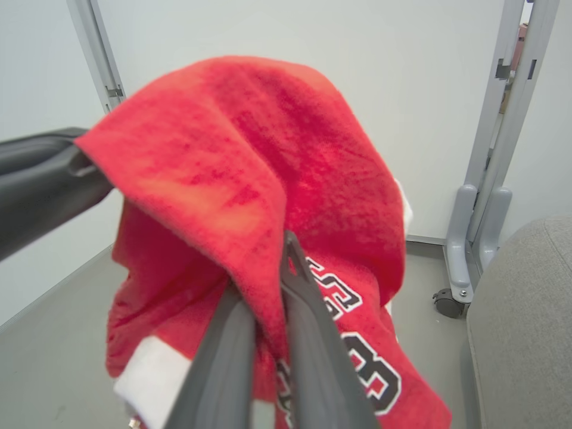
farthest of the spot at column 155, row 90 and the spot at column 28, row 345 = The spot at column 28, row 345
farthest of the spot at column 2, row 249 and the spot at column 77, row 394 = The spot at column 77, row 394
farthest of the jersey near column 261, row 143 and the spot at column 539, row 80 = The spot at column 539, row 80
